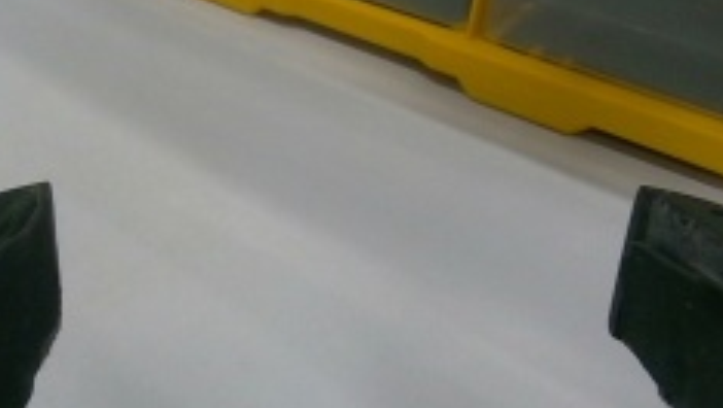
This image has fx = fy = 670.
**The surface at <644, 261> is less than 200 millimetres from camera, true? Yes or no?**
Yes

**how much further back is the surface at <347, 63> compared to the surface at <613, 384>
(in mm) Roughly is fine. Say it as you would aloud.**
One hundred forty-three millimetres

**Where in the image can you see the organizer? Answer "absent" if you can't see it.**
<542, 75>

